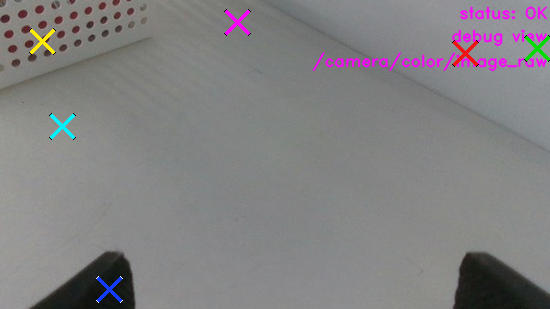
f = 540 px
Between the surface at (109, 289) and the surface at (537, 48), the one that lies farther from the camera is the surface at (537, 48).
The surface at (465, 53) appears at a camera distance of fifty-five centimetres.
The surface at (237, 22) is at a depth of sixty-five centimetres.
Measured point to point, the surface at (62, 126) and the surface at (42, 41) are nine centimetres apart.
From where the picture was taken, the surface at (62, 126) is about forty-nine centimetres away.
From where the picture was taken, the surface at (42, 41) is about fifty-one centimetres away.
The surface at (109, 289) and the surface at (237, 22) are fifty-eight centimetres apart.
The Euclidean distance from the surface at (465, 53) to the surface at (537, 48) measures seven centimetres.
